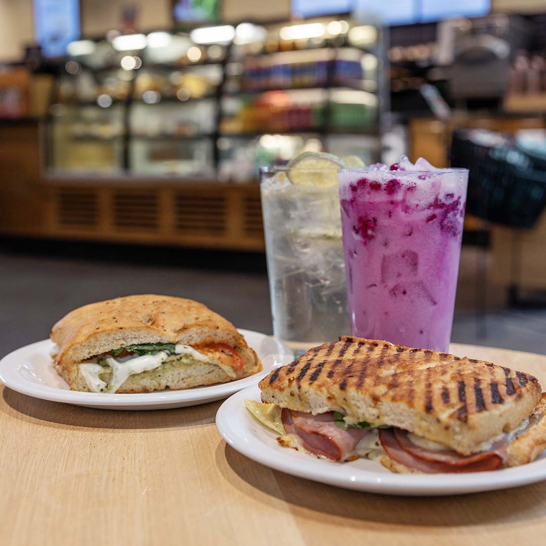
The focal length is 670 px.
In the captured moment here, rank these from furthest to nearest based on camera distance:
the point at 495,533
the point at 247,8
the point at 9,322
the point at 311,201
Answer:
the point at 247,8 > the point at 9,322 > the point at 311,201 > the point at 495,533

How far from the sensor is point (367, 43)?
665cm

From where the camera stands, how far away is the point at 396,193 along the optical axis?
1069 millimetres

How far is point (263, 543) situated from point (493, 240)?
201 inches

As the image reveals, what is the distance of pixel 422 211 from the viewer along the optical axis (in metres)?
1.08

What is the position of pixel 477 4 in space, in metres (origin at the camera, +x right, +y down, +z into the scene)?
(3.13, -4.11, 10.20)

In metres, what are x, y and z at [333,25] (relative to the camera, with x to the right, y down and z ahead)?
(0.60, -2.45, 6.60)

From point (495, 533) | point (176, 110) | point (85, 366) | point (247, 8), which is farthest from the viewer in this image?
point (247, 8)

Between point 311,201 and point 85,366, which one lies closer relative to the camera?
point 85,366

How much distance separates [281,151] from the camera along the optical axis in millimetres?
7012

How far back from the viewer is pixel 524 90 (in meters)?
7.16

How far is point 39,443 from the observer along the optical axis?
2.97ft

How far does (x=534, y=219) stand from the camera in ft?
16.0

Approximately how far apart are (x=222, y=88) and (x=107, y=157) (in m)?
1.66

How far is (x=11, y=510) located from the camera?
0.71 metres

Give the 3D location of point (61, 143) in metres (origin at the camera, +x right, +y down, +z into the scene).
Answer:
(-2.49, -1.52, 7.83)

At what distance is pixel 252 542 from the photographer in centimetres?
64

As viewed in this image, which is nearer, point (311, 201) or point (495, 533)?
point (495, 533)

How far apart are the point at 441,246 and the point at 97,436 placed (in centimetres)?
62

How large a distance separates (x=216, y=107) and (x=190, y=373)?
632cm

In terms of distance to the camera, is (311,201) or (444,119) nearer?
(311,201)

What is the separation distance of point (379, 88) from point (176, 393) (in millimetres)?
6155

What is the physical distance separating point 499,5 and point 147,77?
5824mm
